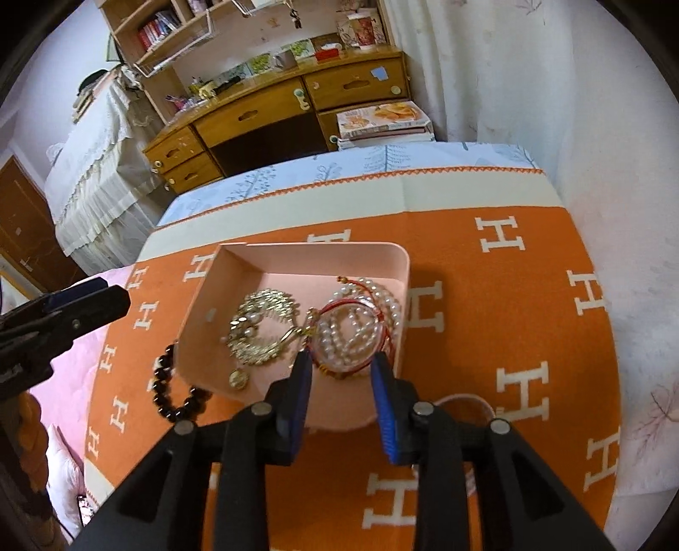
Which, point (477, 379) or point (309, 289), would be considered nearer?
point (477, 379)

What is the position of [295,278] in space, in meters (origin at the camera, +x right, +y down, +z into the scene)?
(-0.043, -0.013, 0.248)

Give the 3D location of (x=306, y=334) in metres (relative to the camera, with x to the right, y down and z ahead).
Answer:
(-0.027, 0.033, 0.202)

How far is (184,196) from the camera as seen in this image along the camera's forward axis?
0.45 meters

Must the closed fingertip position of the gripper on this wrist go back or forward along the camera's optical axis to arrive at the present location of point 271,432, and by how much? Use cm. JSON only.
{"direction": "back", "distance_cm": 5.7}

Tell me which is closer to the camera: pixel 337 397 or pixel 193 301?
pixel 337 397

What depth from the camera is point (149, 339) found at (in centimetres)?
27.0

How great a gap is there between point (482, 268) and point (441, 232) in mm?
54

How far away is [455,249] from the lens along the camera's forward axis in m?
0.22

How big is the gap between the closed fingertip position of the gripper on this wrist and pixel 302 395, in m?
0.04

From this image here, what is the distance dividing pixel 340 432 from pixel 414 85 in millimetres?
976

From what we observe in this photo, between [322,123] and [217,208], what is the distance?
0.68 metres

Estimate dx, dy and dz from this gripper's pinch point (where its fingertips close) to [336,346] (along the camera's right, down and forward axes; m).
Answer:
(-0.004, 0.005, 0.068)

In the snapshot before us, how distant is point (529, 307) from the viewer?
6.78 inches

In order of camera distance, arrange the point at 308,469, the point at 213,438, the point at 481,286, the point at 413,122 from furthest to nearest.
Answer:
1. the point at 413,122
2. the point at 481,286
3. the point at 308,469
4. the point at 213,438

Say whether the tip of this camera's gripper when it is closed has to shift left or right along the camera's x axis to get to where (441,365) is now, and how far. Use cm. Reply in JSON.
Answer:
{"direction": "right", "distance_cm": 7.2}

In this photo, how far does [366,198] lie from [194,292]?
235mm

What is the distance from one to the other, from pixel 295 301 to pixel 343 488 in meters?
0.16

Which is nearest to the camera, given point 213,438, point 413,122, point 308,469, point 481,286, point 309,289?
point 213,438

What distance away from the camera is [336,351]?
19.3 cm

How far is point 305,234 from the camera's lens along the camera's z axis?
0.911 feet

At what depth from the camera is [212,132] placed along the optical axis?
0.82 meters

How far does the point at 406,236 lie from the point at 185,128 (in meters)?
1.10

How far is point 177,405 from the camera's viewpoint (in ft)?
0.69

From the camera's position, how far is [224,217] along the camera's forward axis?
0.35 metres

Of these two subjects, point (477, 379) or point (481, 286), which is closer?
point (477, 379)

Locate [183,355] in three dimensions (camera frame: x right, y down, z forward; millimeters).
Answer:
(-133, 54, 186)
